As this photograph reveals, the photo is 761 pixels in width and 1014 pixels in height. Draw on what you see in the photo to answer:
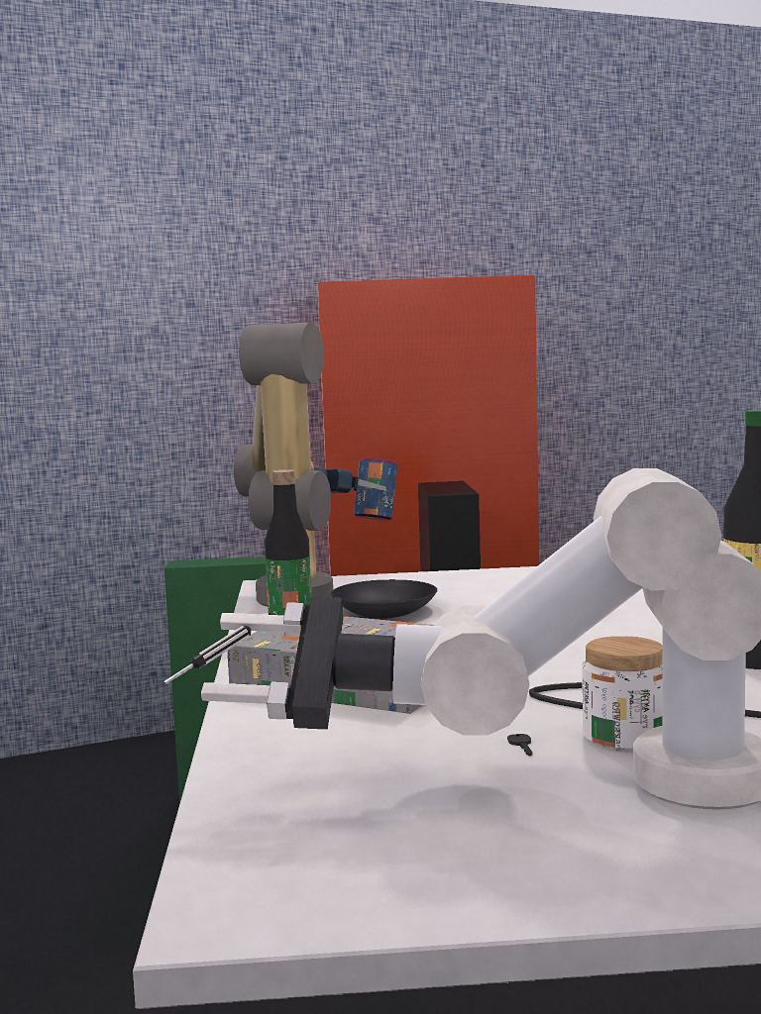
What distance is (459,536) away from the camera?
2865 millimetres

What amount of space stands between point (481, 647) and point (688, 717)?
0.615 feet

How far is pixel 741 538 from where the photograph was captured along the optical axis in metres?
1.258

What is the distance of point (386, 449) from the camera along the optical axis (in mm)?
3513

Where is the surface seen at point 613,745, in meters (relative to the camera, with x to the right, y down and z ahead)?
(0.222, 0.226, 1.028)

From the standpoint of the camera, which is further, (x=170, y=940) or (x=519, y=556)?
(x=519, y=556)

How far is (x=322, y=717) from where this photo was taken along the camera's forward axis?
912mm

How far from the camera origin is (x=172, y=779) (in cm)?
332.6

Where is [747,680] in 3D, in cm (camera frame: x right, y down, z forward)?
(41.7, 19.8, 123.0)

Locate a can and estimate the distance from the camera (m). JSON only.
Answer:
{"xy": [376, 498], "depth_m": 2.024}

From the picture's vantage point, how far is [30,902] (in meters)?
2.606

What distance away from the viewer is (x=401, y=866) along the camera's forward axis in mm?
820

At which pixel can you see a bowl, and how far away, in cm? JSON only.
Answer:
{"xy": [384, 595], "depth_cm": 166.3}

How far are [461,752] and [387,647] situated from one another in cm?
17.0

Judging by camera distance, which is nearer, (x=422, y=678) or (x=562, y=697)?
(x=422, y=678)

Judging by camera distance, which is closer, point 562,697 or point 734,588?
point 734,588

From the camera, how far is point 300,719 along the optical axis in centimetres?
91.6

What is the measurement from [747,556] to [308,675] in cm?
59.2

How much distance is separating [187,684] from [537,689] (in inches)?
79.50
